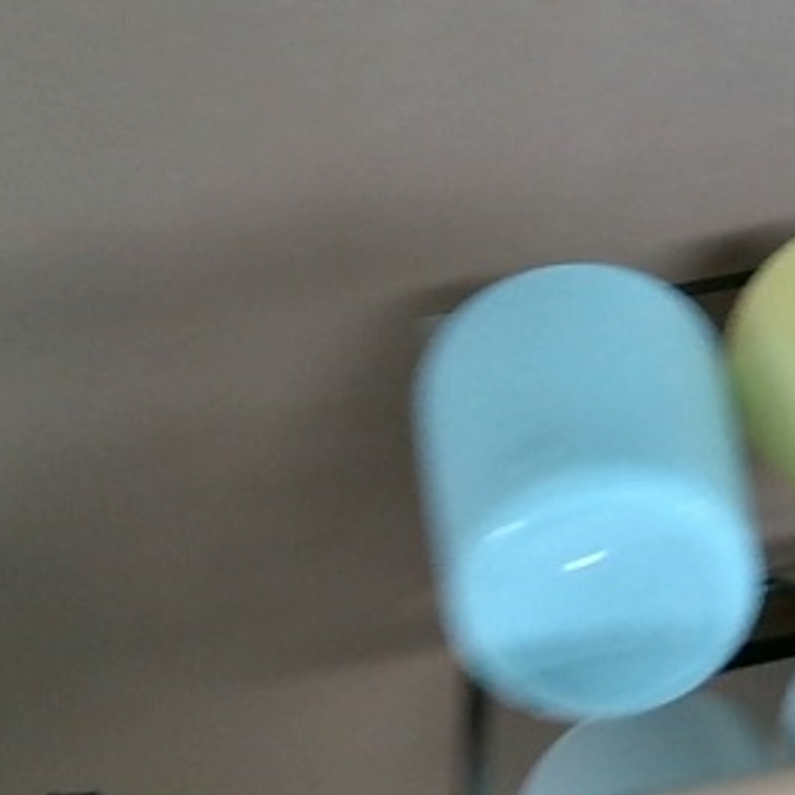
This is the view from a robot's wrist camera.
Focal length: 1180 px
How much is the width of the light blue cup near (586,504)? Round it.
6 centimeters
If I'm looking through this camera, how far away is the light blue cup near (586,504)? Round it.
22 centimeters
